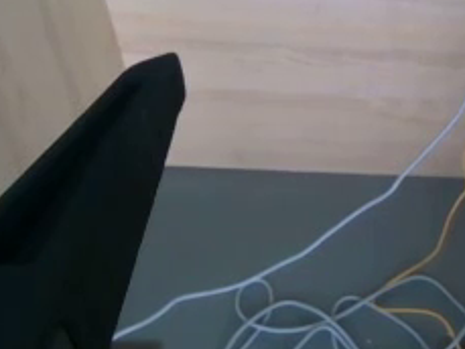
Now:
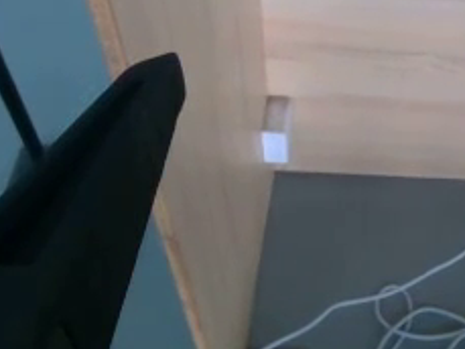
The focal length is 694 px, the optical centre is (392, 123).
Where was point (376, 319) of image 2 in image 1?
[234, 312]
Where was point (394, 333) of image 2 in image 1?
[250, 326]
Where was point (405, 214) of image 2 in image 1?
[279, 206]
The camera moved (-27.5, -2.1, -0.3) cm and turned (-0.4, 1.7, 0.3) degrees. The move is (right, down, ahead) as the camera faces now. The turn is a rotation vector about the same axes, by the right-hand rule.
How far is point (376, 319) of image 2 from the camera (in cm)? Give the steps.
In image 1: (234, 312)
Lens distortion: small
Corrected for the turn = (234, 312) rotated by (0.4, -1.7, -0.3) degrees = (213, 309)
Disparity in x = 213 − 376 = -163 px
Pixels from centre = 213 − 392 = -179 px
Depth = (focal length × move right − pixels from centre × move ahead) / disparity = (694 × (-27.5) − (-179) × (-0.3)) / (-163) = (-19085 − 53.7) / (-163) = -19138.7 / (-163) = 117.4 cm
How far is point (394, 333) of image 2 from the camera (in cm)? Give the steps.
In image 1: (250, 326)
Lens distortion: small
Corrected for the turn = (250, 326) rotated by (0.4, -1.7, -0.3) degrees = (230, 323)
Disparity in x = 230 − 394 = -164 px
Pixels from centre = 230 − 392 = -162 px
Depth = (focal length × move right − pixels from centre × move ahead) / disparity = (694 × (-27.5) − (-162) × (-0.3)) / (-164) = (-19085 − 48.6) / (-164) = -19133.6 / (-164) = 116.7 cm
